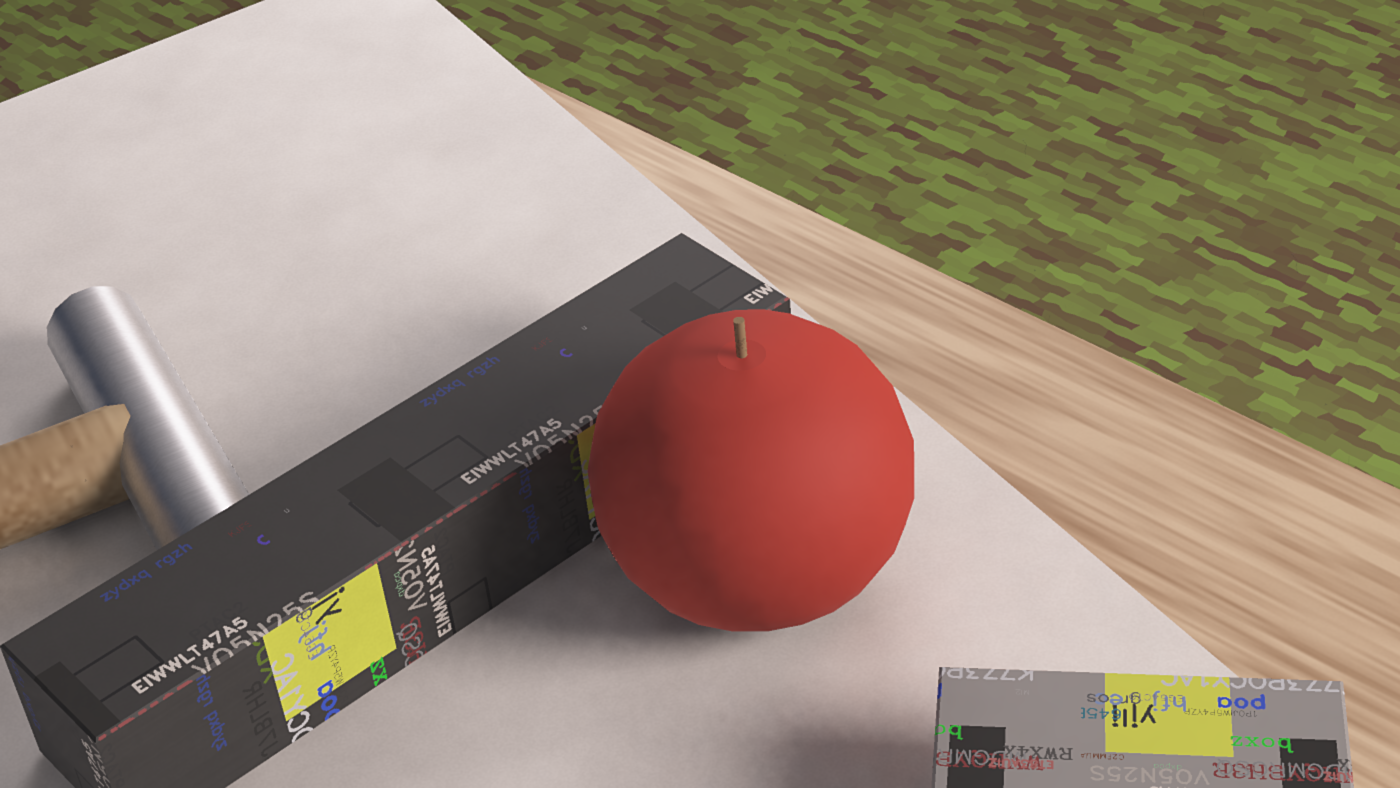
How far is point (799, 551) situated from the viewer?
548mm

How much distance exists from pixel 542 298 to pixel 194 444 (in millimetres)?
119

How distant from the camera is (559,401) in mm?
603

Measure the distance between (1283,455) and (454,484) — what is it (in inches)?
8.33

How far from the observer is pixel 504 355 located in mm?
618

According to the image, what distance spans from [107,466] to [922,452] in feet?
0.688

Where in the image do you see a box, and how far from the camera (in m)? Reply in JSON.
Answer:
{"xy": [354, 550], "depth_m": 0.568}

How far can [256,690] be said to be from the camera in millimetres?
557

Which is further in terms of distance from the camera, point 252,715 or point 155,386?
point 155,386

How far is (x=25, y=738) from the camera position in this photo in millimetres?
583

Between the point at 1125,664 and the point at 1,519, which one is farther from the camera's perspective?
the point at 1,519

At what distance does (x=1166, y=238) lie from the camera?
5.675ft

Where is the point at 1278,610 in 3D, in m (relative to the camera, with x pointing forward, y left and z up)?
(0.583, -0.138, -0.052)

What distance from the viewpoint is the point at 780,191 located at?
180.8 cm

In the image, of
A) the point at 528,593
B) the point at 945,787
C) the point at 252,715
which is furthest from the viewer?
the point at 528,593

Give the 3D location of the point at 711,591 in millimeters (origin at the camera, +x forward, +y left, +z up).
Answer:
(555, -3, -45)

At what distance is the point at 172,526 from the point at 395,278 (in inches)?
5.24

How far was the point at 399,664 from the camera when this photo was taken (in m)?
0.588
